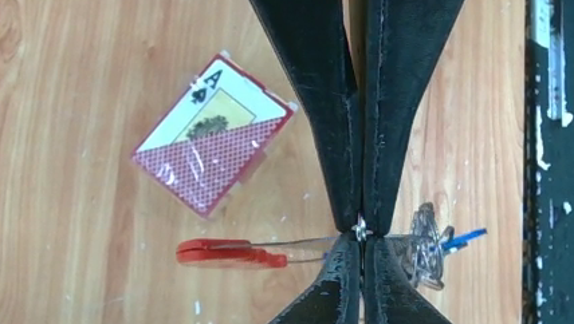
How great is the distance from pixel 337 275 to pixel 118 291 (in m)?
0.307

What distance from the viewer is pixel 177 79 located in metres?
0.414

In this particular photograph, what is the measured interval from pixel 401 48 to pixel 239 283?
301 mm

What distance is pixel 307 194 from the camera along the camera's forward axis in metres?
0.391

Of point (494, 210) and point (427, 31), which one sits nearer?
point (427, 31)

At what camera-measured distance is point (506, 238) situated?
0.372 meters

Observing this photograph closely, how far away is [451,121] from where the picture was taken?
391 millimetres

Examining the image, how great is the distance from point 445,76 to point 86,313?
0.286 metres

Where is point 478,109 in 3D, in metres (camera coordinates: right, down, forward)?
(0.133, -0.037, 0.391)

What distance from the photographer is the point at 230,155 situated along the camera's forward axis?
14.88 inches

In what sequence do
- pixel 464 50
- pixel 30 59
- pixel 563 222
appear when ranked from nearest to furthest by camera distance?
pixel 563 222
pixel 464 50
pixel 30 59

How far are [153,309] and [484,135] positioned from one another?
24.9 cm

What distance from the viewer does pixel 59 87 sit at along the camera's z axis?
42.1cm

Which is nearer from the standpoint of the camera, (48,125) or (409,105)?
(409,105)

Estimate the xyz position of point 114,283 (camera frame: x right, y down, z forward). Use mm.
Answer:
(-110, 79, 391)

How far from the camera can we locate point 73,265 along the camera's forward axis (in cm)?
39.6

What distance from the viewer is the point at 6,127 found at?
41.9 cm
